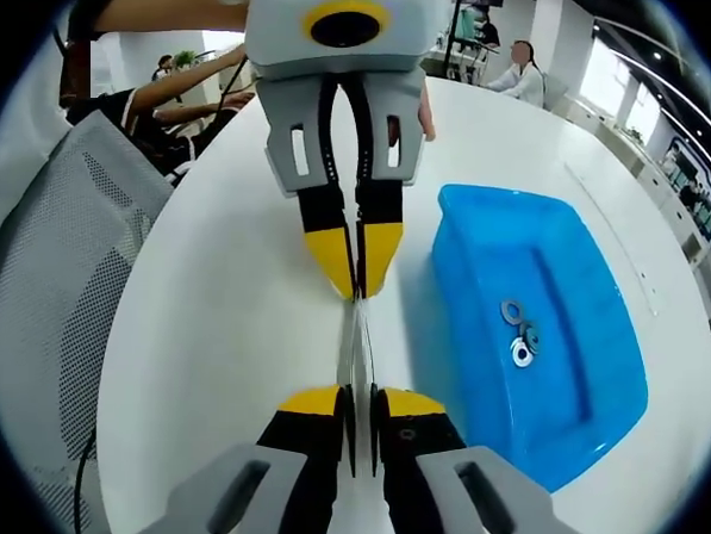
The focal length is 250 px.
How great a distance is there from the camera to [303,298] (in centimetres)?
15.2

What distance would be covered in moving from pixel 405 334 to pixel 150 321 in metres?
0.181

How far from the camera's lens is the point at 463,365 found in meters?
0.119

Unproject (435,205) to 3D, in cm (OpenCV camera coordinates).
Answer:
(6.8, -5.3, 20.4)

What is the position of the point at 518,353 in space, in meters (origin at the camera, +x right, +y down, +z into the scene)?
(0.100, 0.053, 0.125)

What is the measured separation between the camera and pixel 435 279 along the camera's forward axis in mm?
161

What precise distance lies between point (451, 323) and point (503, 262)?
7.2 centimetres

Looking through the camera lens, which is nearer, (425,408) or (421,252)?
(425,408)

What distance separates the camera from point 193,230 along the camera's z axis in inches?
7.38

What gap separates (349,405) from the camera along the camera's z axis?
104 millimetres

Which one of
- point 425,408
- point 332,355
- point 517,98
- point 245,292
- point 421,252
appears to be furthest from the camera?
point 517,98

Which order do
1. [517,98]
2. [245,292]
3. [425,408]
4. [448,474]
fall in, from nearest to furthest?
[448,474], [425,408], [245,292], [517,98]

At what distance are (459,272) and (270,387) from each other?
0.119m

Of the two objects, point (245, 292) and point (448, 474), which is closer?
point (448, 474)

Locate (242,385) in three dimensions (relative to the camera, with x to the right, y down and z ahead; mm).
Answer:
(-64, 66, 120)

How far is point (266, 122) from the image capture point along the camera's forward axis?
1.037 ft

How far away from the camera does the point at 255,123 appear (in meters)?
0.317

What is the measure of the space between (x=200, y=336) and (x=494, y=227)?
212 millimetres

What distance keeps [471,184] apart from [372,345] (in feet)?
0.625

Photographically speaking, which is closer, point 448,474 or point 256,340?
point 448,474

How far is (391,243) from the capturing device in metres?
0.130

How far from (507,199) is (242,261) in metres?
0.188

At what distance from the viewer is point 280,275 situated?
16.2 centimetres
